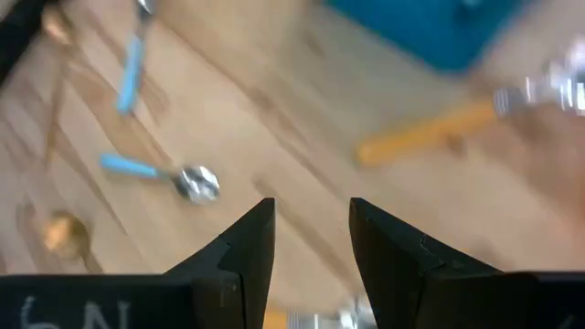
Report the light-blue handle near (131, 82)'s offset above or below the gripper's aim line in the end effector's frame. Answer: Up by 2.2cm.
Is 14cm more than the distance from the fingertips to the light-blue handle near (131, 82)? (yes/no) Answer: No.
